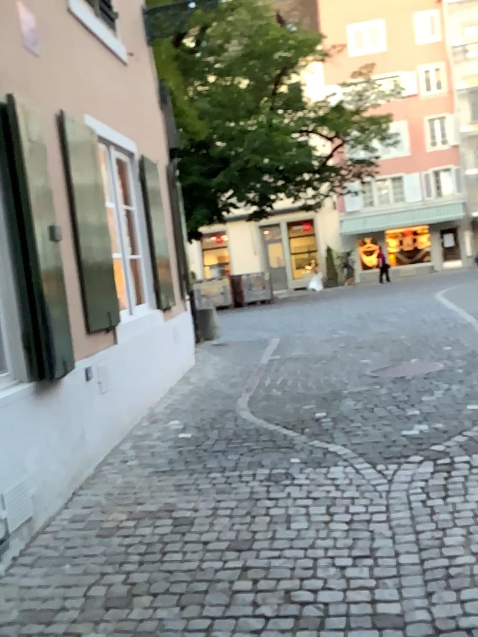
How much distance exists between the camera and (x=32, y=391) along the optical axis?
4.24 metres

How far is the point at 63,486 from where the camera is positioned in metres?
4.56

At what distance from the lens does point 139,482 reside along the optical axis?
4.73 meters

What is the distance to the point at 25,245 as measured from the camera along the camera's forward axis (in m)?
4.22

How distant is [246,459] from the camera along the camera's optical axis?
499 centimetres

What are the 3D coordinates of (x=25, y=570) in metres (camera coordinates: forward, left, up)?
(3.55, 0.95, -1.11)

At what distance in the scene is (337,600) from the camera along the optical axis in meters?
2.99

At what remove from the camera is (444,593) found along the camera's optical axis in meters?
2.94

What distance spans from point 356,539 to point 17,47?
334cm

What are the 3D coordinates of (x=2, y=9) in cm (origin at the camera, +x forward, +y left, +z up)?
(445, 134, 174)

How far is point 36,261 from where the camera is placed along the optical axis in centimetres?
433

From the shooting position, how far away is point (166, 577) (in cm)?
333

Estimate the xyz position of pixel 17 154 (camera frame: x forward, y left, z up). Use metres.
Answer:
(4.19, 1.17, 0.87)
